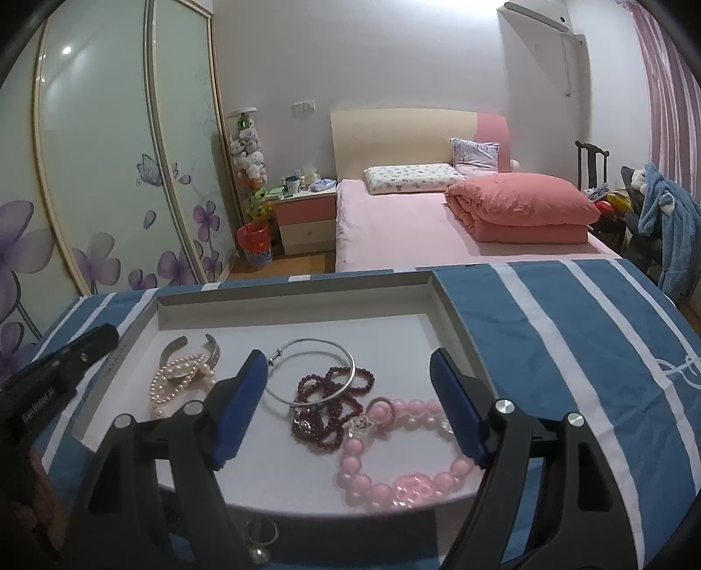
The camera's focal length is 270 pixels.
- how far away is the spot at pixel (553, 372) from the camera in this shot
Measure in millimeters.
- 171 mm
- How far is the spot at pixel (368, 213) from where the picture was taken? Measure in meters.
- 1.363 m
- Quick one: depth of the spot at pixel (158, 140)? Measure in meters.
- 1.017 m
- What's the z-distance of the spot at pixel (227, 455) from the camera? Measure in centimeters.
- 6.3 cm
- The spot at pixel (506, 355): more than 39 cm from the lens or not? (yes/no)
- no
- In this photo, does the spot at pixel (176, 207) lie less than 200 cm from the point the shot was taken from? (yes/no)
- yes
